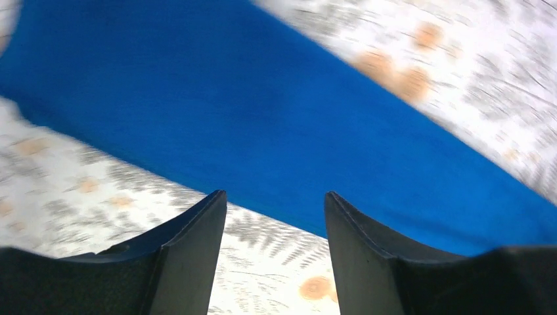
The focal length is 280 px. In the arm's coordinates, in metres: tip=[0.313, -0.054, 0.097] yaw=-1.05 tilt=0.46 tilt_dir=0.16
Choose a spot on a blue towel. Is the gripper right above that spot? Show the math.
Blue towel: at (184, 83)
Spot straight below the gripper: (257, 136)
Gap right in the image ≈ -0.052 m
Gap up in the image ≈ 0.044 m
Image right, in the arm's axes = (cos(yaw), sin(yaw)) = (cos(-1.05), sin(-1.05)) = (0.498, -0.867)
Image up, in the arm's axes = (-sin(yaw), cos(yaw)) = (0.867, 0.498)
Move = gap right * image right + gap up * image up = -0.052 * (0.498, -0.867) + 0.044 * (0.867, 0.498) = (0.012, 0.067) m
Target = tip + move = (0.313, -0.054) + (0.012, 0.067) = (0.325, 0.013) m
Length of the move = sqrt(0.012^2 + 0.067^2) = 0.068 m
Lined up (within 0.02 m)? 0.068 >= 0.02, so no
